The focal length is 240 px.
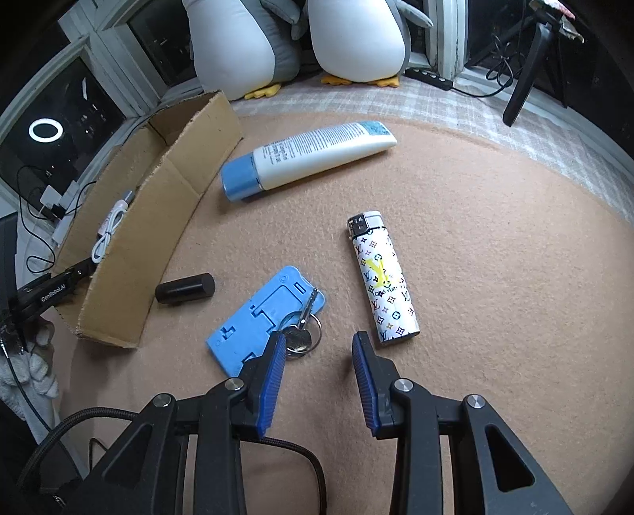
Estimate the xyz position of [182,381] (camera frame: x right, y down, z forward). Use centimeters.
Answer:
(-9.8, 7.7, 14.5)

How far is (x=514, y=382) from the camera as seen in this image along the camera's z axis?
10.0 cm

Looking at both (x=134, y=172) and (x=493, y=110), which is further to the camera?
(x=134, y=172)

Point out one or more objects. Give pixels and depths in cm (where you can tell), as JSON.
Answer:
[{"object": "blue phone stand", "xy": [254, 321], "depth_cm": 14.5}, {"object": "box", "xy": [159, 222], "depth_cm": 16.3}, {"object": "ring", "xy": [301, 333]}, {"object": "blue cap", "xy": [241, 178], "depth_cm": 17.0}, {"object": "black cylinder", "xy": [184, 288], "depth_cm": 15.7}, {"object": "light-stand leg", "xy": [523, 79]}]

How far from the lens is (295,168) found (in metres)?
0.17

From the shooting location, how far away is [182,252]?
189 mm

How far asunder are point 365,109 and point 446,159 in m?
0.11

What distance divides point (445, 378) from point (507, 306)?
6.1 cm

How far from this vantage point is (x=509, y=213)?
140 mm

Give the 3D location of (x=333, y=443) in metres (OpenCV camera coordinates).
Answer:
(0.009, 0.095, 0.113)

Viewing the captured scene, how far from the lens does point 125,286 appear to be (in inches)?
5.61

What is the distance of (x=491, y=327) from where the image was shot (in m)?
0.12

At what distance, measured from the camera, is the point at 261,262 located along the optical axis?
167 millimetres

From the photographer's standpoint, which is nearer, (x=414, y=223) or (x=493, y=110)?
(x=414, y=223)

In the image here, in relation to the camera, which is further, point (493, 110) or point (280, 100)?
point (280, 100)

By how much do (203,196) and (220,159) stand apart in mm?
42

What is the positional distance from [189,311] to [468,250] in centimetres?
20.3

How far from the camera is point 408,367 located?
0.399 ft
